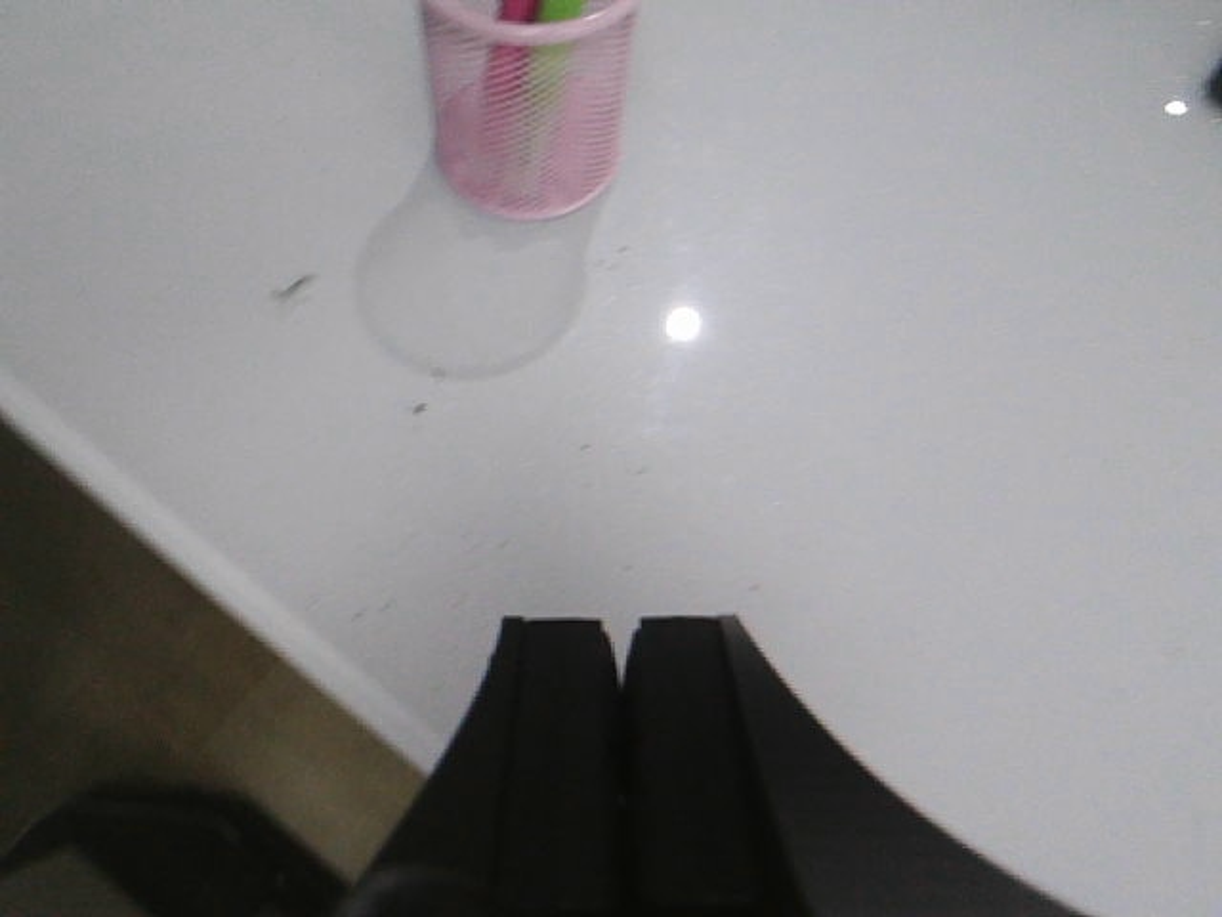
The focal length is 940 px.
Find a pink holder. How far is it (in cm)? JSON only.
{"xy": [527, 94], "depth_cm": 33.2}
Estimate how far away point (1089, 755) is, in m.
0.320
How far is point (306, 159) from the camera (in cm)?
40.5
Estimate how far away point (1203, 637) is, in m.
0.340
